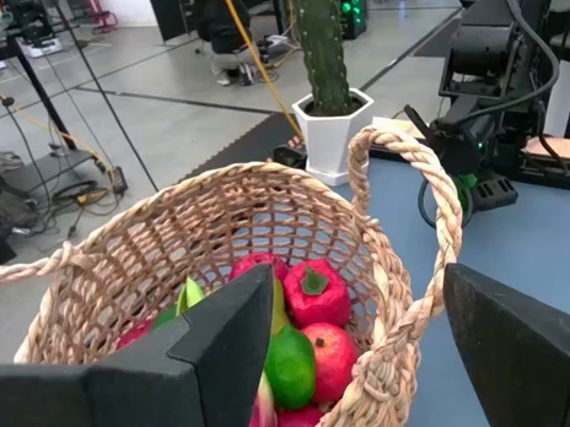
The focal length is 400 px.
how far is it the surface at 152,238 to the surface at 186,144
In metres, please. No need to be exact. Digits only.
2.81
How far away does the surface at 73,10 sit from the point where this was shot in metres? No need to be exact. Digits only.
6.05
Not the pixel distance, the real one: how far is the surface at 73,10 from the surface at 479,192 in metres? No need to be exact. Digits only.
7.09
Could you estimate how far the surface at 134,247 is from the camera in metres? No need to be exact. Digits only.
0.39
